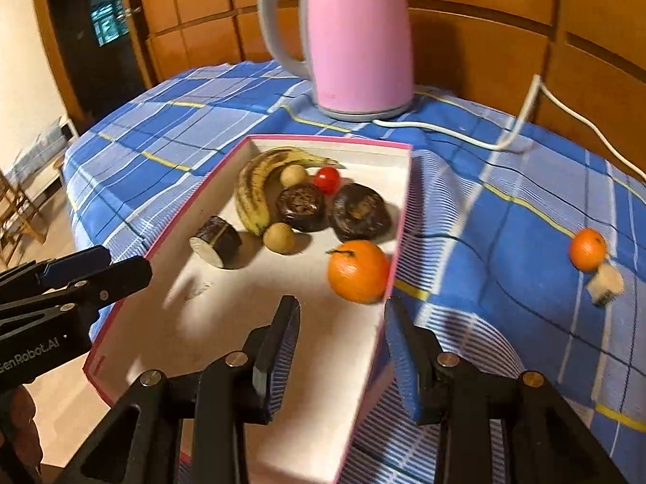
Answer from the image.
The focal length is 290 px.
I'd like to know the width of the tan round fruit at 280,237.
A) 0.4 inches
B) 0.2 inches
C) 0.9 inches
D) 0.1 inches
C
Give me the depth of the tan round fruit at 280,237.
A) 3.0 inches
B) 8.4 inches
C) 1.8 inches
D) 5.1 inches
B
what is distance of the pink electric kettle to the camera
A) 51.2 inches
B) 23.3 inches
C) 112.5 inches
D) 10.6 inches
D
